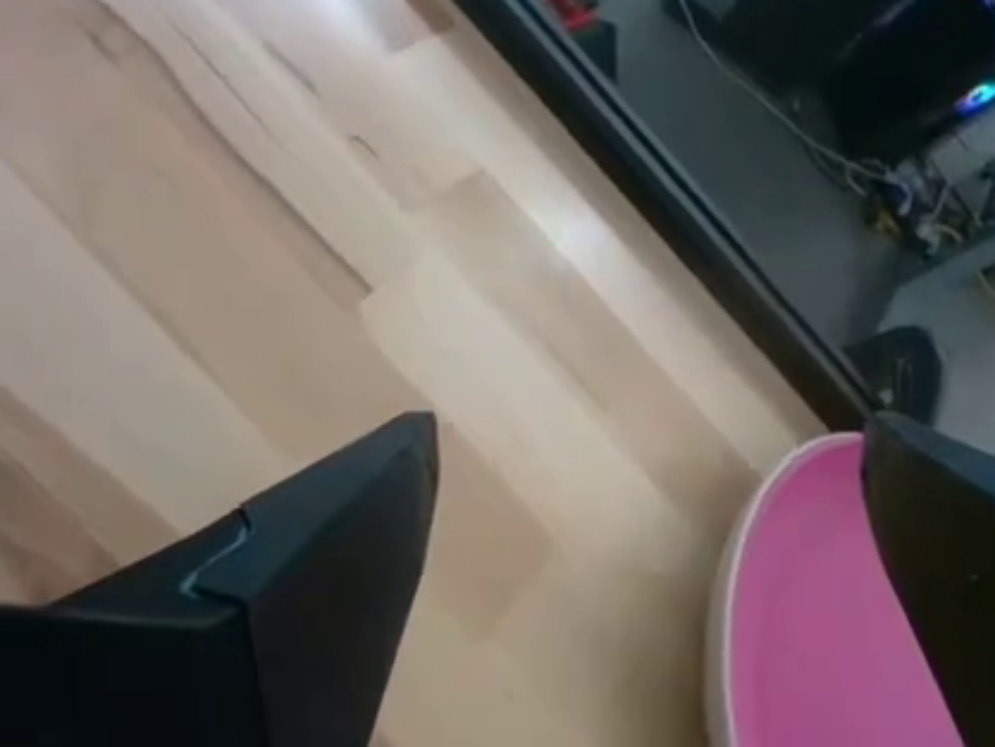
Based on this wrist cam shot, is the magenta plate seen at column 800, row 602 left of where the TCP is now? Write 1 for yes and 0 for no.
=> 0
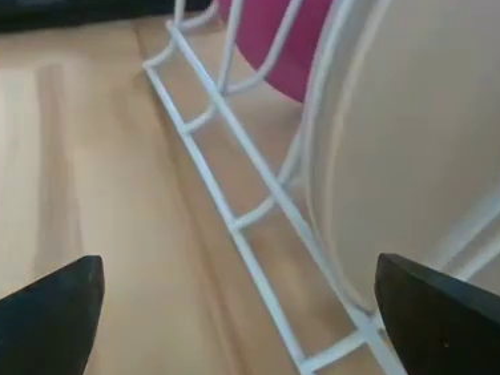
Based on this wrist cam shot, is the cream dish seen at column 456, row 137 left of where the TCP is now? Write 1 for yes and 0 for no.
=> 0
